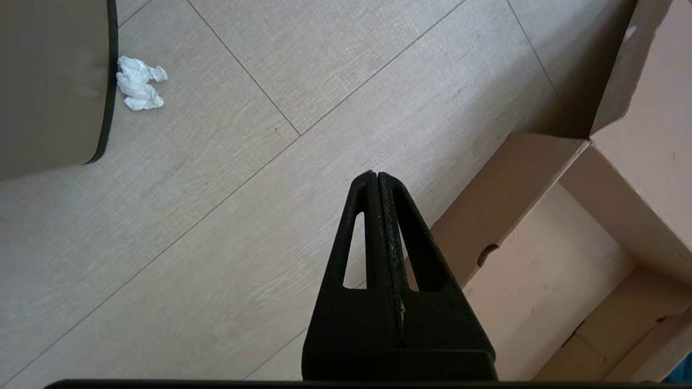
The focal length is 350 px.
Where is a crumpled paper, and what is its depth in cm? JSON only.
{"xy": [138, 83], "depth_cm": 39.4}
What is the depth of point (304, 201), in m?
0.47
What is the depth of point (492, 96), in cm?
47.6
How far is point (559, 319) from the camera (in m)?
0.56
